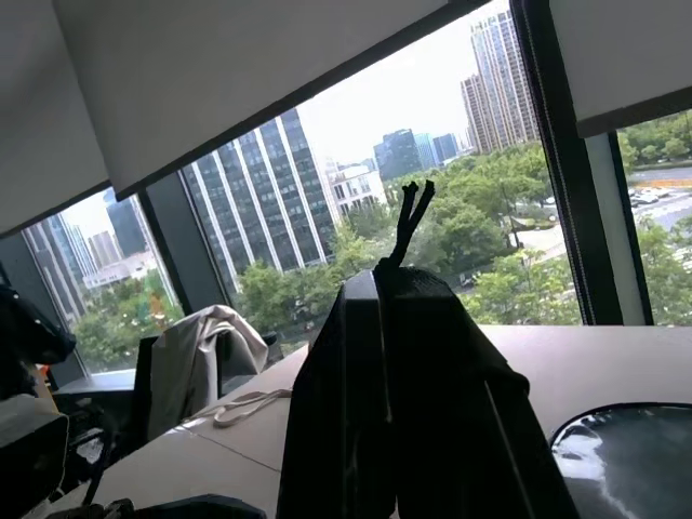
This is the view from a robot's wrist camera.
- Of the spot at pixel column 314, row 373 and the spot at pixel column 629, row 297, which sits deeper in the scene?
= spot at pixel column 629, row 297
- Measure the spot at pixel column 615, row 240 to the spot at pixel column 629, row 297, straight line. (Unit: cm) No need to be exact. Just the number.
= 10
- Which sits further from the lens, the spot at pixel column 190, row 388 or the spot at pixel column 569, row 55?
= spot at pixel column 190, row 388
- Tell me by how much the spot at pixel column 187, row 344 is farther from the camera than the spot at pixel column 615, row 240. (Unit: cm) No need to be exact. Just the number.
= 30
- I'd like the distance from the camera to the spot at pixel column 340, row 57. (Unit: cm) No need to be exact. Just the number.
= 74
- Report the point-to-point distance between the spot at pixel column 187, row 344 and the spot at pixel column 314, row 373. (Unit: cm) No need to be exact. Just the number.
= 100
